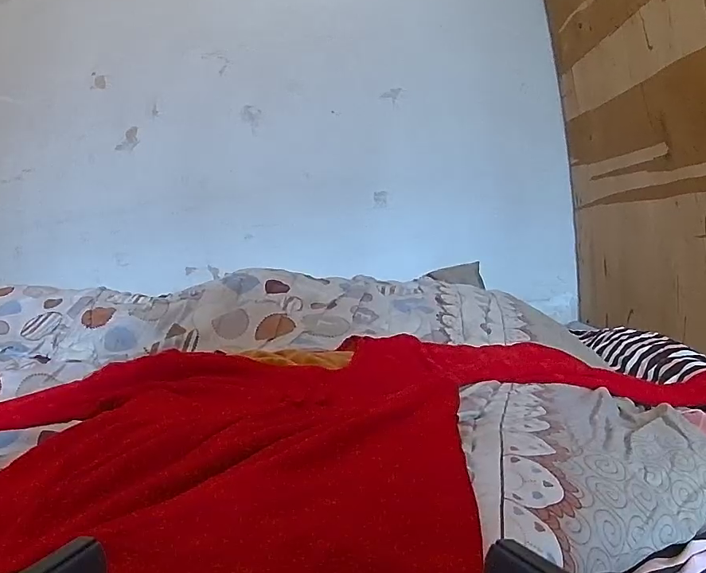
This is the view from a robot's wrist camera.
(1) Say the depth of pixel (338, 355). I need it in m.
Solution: About 0.737 meters.
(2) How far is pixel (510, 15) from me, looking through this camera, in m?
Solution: About 1.788 meters.
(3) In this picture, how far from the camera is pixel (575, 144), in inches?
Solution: About 67.3 inches.
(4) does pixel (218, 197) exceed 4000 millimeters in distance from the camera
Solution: No.
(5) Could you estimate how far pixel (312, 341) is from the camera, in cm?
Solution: About 81.9 centimeters.
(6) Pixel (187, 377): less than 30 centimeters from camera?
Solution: No.
